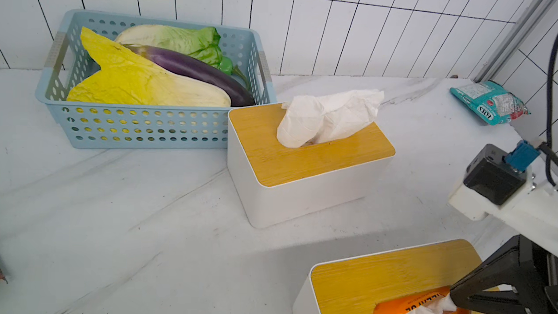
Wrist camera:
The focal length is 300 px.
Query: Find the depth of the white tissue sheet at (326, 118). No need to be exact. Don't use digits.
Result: fourteen inches
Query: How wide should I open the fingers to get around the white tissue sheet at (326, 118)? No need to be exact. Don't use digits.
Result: two inches
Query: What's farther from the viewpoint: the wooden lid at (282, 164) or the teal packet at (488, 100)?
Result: the teal packet
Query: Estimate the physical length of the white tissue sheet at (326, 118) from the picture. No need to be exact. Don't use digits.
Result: five inches
